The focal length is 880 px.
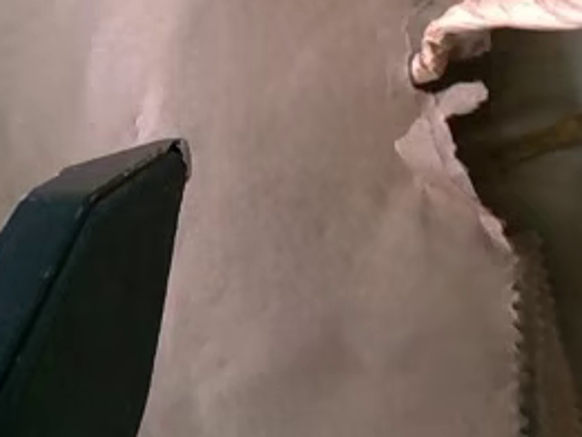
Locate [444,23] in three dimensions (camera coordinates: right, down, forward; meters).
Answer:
(0.020, -0.026, 0.114)

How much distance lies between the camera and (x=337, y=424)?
0.115m

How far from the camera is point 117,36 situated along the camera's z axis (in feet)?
0.531

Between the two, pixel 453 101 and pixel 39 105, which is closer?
pixel 453 101

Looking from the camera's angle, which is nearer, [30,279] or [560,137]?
[30,279]

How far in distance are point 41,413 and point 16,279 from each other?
0.010 m

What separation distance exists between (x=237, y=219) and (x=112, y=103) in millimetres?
39

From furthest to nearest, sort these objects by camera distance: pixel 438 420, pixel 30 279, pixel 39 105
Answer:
pixel 39 105
pixel 438 420
pixel 30 279

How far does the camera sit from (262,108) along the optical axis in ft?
0.442

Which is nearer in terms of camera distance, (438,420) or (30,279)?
(30,279)

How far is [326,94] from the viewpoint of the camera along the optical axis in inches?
5.08

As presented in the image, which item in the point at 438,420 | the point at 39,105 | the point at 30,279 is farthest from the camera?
the point at 39,105

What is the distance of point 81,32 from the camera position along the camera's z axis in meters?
0.169

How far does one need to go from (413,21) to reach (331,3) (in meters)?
0.015

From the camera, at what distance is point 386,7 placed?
12.9 centimetres

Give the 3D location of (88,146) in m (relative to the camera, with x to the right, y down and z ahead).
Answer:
(-0.034, -0.012, 0.154)

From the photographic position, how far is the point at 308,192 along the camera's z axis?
4.95 inches

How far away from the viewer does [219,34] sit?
145 millimetres

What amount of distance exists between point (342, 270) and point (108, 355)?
0.044 meters

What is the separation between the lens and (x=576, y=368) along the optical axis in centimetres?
12.7

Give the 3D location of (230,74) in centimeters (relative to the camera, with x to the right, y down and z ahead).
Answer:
(-0.9, -2.3, 14.1)
